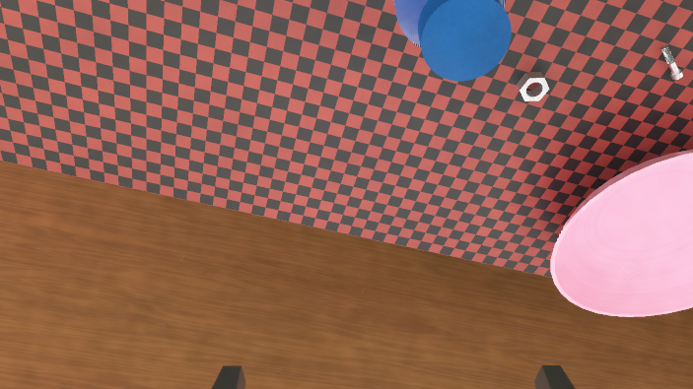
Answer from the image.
The separation between the fingertips and the bolt measures 11.0 in.
The bowl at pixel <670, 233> is located 14.2 in from the end effector's fingertips.
The lateral correction needed for the bottle is to the right.
With respect to the fingers, the nut is located on the right.
The gap from the gripper tips to the spot at pixel <302, 94> is around 8.8 in.
To center on the spot at pixel <315, 136>, the arm must translate left.
